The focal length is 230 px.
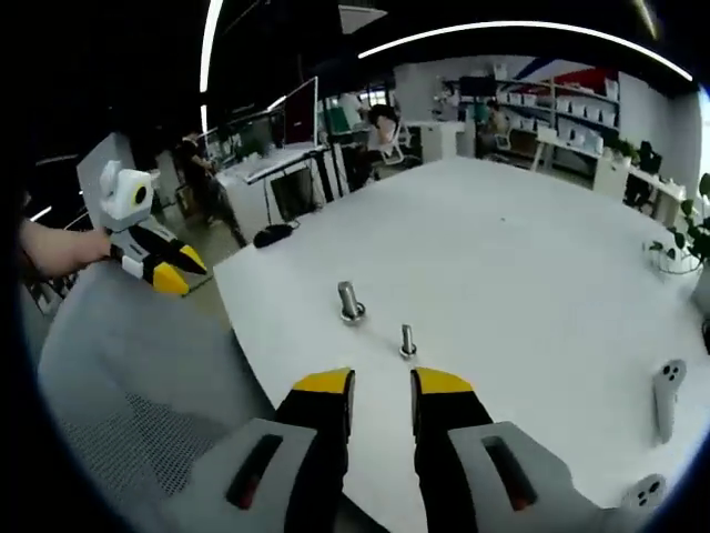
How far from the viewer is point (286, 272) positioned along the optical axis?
0.462m

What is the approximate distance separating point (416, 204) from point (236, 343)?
21.64 inches

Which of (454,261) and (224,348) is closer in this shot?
(224,348)

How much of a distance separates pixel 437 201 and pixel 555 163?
15.486 ft

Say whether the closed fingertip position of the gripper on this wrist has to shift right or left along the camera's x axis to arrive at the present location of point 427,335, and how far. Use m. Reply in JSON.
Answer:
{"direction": "right", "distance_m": 0.062}

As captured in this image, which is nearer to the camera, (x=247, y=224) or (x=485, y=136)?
(x=247, y=224)

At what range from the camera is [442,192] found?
2.240 ft

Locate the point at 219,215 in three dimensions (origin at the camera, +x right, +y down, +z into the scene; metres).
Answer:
(-2.389, -0.780, 3.032)

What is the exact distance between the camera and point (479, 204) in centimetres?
58.5

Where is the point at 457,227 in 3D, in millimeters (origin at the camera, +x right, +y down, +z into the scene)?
(193, -89, 506)

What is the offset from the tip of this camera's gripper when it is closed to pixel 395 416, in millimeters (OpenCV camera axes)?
(13, 107, 87)

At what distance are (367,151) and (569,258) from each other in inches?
95.14

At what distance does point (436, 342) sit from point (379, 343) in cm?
7.4

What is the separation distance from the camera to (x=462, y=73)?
3.521 metres

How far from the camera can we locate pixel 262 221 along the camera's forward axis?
6.933 ft

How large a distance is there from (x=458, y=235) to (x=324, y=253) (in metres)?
0.289

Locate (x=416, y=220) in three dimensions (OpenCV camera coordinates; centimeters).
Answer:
(10.6, -11.0, 55.3)

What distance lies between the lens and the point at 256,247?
573 millimetres

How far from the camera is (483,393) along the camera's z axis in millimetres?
216

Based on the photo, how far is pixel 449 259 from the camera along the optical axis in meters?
0.417

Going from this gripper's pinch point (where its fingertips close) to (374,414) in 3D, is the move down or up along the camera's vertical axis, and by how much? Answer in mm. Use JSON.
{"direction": "down", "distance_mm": 107}

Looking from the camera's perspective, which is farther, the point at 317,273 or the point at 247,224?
the point at 247,224

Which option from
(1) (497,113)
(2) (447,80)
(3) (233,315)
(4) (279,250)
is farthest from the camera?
(2) (447,80)

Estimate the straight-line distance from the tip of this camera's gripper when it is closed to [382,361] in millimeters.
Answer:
160

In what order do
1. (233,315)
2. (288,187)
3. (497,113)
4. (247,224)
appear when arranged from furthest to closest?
(497,113) > (288,187) > (247,224) > (233,315)

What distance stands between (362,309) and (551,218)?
557 millimetres

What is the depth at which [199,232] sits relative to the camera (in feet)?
10.317
